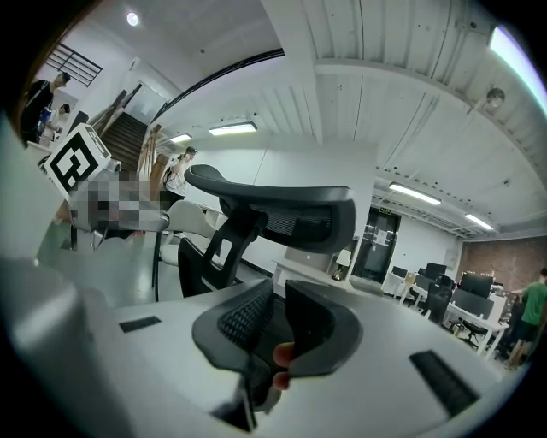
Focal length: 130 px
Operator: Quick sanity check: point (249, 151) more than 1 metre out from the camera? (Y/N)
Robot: Y
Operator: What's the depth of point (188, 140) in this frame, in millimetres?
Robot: Approximately 3465 millimetres.
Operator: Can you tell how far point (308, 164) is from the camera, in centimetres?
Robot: About 203.6 centimetres from the camera.
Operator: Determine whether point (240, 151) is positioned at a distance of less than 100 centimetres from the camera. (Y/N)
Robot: N
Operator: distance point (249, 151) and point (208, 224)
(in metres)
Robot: ~2.016 metres
